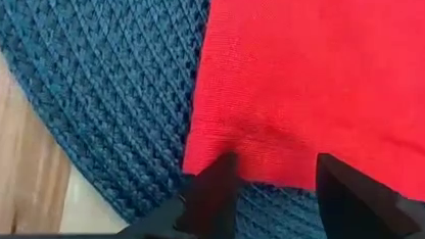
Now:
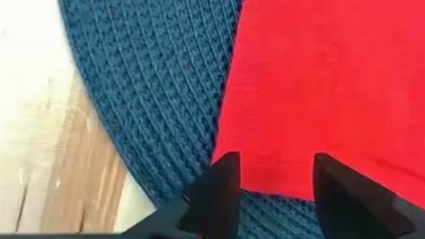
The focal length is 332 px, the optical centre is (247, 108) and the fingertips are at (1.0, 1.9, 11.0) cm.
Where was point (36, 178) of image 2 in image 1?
out of view
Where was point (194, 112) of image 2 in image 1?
[161, 87]
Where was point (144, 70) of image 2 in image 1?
[90, 35]
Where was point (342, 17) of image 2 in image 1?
out of view
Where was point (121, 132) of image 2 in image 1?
[61, 116]
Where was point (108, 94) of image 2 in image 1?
[39, 66]
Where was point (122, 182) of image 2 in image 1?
[66, 177]
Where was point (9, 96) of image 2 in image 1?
out of view
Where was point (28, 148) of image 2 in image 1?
out of view
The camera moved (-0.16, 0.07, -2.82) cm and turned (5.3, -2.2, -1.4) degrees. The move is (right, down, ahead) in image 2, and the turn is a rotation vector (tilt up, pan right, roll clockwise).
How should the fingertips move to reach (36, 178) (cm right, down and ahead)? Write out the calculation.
In image 1: out of view, so can't triangulate
Depth by eye ≈ 10.7 cm
Right of the camera = (x - centre x) * depth / focal length = (36 - 247) * 10.7 / 332 = -6.8 cm
Down from the camera = (y - centre y) * depth / focal length = (178 - 108) * 10.7 / 332 = 2.3 cm
From the fingertips = (right, down, depth) - fingertips = (-6.8, 2.3, 10.7) - (1.0, 1.9, 11.0) = (-7.8, 0.4, -0.3) cm
Between the fingers? no
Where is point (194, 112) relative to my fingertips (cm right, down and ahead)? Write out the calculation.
In image 1: (161, 87)
Lens distortion: small
Without the rotation = (161, 87) rotated by (-5.3, 2.2, 1.4) degrees = (175, 116)
Parallax in x = 175 - 194 = -19 px
Pixels from centre = 175 - 247 = -72 px
Depth = (focal length * move right - pixels from centre * move ahead) / parallax = (332 * (-0.16) - (-72) * (-2.82)) / (-19) = (-53.12 - 203.04) / (-19) = -256.16 / (-19) = 13.5 cm
Right of the camera = (x - centre x) * depth / focal length = (194 - 247) * 13.5 / 332 = -2.2 cm
Down from the camera = (y - centre y) * depth / focal length = (112 - 108) * 13.5 / 332 = 0.2 cm
From the fingertips = (right, down, depth) - fingertips = (-2.2, 0.2, 13.5) - (1.0, 1.9, 11.0) = (-3.2, -1.7, 2.5) cm
Between the fingers? no
